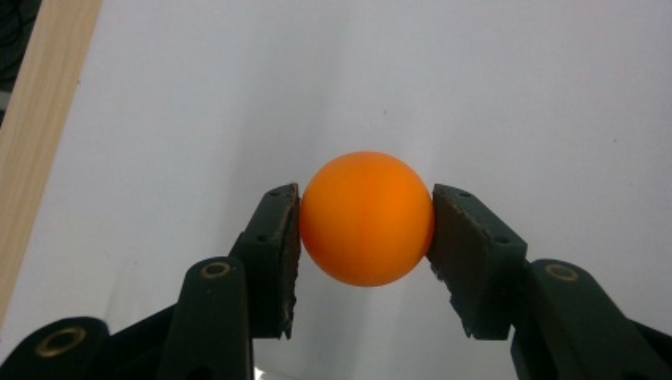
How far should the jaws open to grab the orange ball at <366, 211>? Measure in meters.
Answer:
~0.036 meters
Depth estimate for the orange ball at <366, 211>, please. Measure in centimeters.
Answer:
~8.2 centimeters
